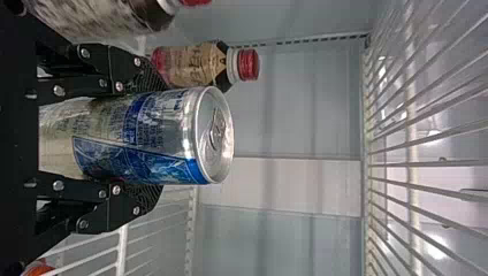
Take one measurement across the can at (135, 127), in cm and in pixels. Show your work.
Real size ~ 4.7 cm
Opposite edges: (135, 96), (137, 183)
Apparent size = sqrt((137 - 135)**2 + (183 - 96)**2) = 87 px
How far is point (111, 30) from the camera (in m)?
0.173
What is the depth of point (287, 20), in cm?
35.0
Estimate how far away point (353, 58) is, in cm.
40.6
